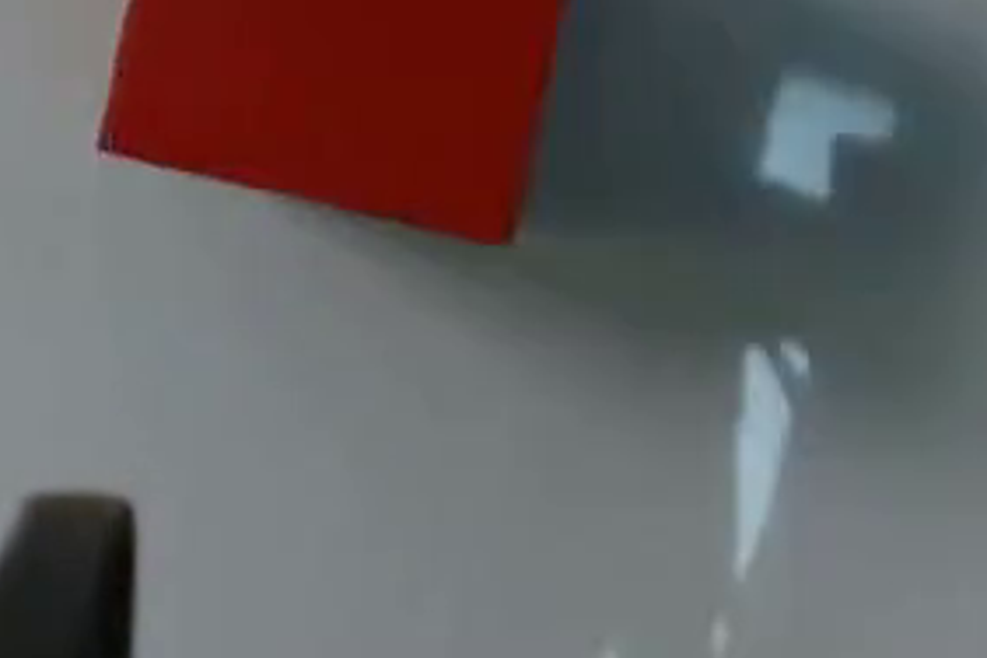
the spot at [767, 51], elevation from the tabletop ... 0 cm
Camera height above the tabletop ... 29 cm
